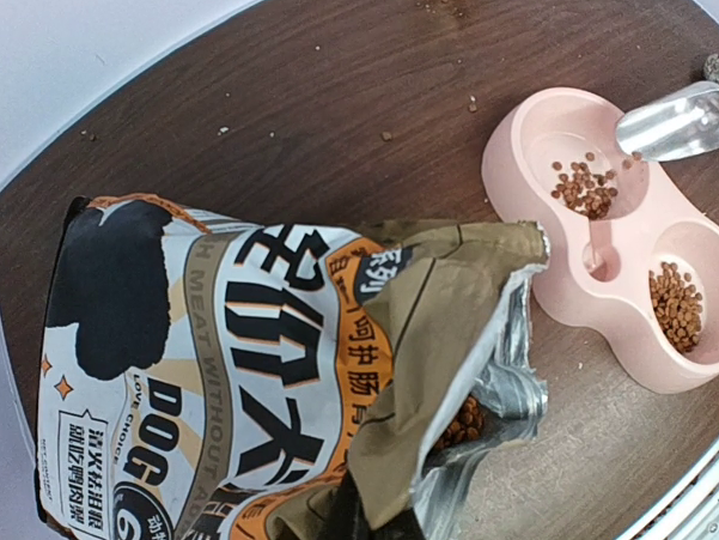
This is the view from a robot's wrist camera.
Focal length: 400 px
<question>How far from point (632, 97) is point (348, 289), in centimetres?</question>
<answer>~42.0 centimetres.</answer>
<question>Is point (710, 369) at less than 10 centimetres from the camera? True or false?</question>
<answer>False.</answer>
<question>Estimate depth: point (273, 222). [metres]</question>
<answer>~0.348 metres.</answer>
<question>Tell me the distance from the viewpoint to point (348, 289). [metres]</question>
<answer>~0.153 metres.</answer>
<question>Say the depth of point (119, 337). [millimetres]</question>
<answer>~189 millimetres.</answer>
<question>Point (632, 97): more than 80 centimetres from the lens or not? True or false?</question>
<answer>False.</answer>
